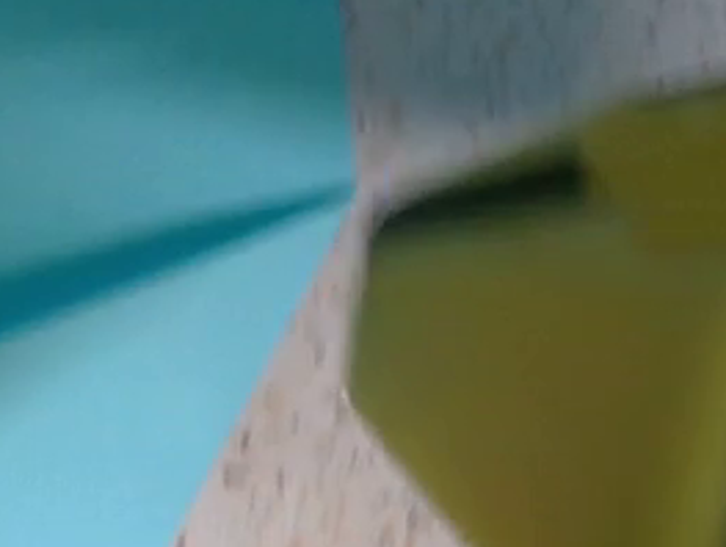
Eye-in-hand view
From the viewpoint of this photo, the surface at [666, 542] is 7 centimeters away.
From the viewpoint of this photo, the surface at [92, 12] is 13 centimeters away.
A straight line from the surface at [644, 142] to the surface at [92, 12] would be 7 centimeters long.
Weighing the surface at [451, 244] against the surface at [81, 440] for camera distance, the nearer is the surface at [451, 244].
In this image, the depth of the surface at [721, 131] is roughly 10 centimeters.
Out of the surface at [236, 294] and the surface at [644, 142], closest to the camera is the surface at [644, 142].
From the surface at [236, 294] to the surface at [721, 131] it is 7 centimeters.
